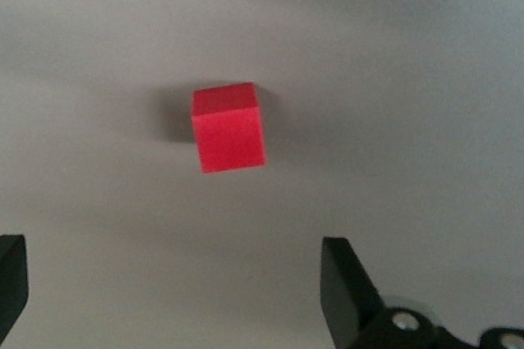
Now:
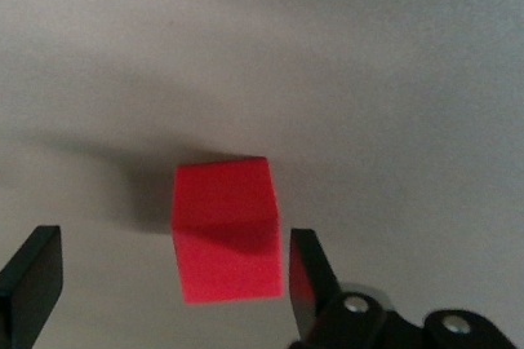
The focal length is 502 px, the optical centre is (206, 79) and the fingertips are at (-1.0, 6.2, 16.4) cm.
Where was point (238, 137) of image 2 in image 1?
[235, 71]
